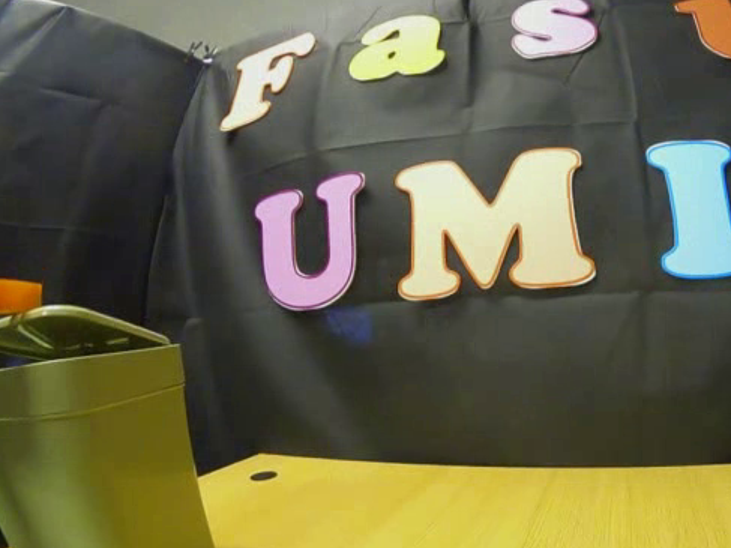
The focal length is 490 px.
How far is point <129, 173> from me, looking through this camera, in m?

About 1.187 m

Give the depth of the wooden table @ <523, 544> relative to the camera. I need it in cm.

About 40.3 cm

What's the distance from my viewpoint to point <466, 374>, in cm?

About 82.9 cm

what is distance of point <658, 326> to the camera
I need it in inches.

About 26.4 in

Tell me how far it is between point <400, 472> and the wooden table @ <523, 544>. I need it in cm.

About 37.4 cm

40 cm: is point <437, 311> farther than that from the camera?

Yes

